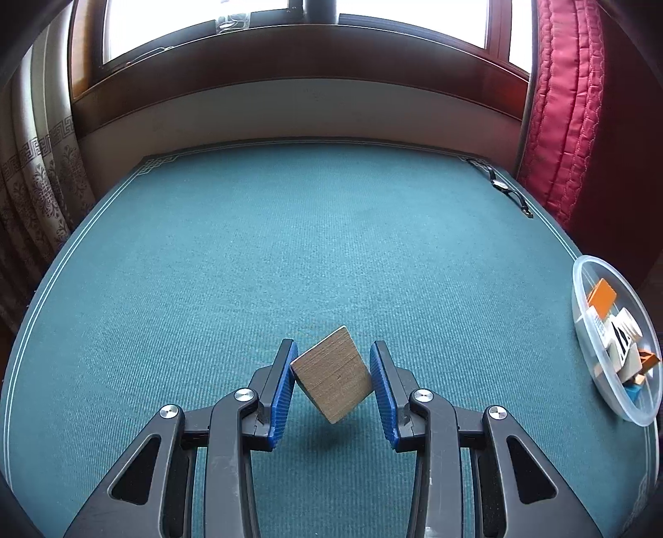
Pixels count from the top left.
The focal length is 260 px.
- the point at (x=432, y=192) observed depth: 30.7 centimetres
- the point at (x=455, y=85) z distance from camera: 35.5 centimetres
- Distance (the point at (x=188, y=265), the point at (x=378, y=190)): 23.0 centimetres
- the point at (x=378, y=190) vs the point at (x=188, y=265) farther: the point at (x=378, y=190)
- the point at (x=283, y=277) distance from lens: 19.5 centimetres
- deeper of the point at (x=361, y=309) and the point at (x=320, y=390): the point at (x=361, y=309)
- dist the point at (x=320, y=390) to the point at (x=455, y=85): 56.6 centimetres
